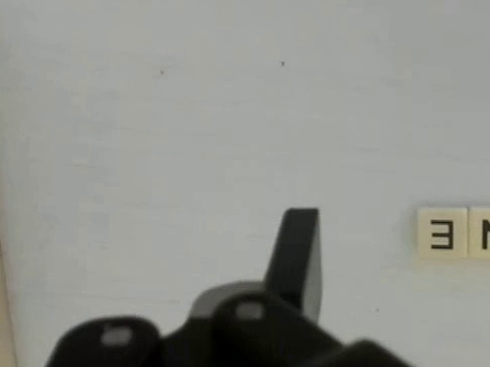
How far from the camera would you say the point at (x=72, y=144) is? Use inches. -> 11.9 in
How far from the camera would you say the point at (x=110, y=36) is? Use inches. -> 11.2 in
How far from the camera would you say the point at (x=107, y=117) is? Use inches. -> 11.6 in
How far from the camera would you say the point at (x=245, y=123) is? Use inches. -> 10.9 in
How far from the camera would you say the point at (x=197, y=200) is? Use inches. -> 11.6 in
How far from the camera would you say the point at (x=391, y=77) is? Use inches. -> 10.1 in
